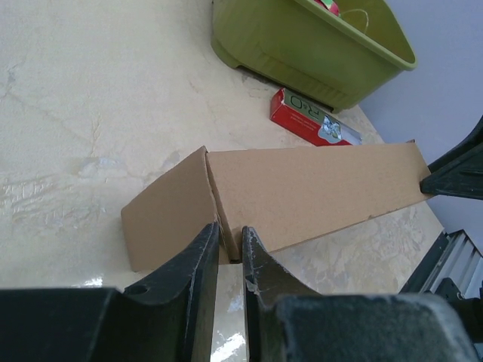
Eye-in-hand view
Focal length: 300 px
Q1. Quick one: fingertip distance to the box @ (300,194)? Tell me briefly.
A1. It's 59 mm.

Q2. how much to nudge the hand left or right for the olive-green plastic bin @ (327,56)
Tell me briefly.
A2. Roughly 148 mm to the right.

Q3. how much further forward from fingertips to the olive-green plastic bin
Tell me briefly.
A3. The olive-green plastic bin is 402 mm ahead.

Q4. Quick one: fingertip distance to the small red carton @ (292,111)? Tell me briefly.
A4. Approximately 382 mm.

